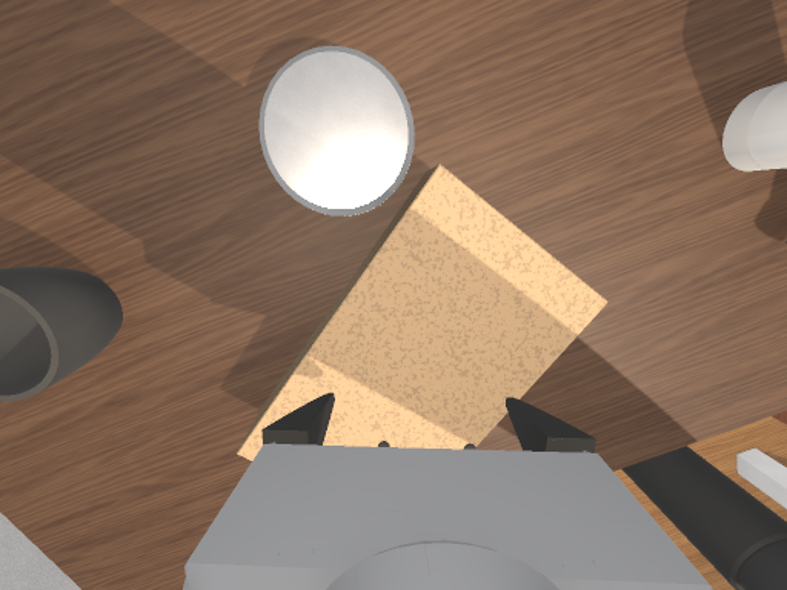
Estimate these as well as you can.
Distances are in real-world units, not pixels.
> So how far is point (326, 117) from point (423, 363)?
151 mm
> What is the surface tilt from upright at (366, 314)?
90°
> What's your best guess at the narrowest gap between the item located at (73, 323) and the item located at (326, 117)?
139 mm
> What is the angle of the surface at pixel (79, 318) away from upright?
3°
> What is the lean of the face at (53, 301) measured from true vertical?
1°
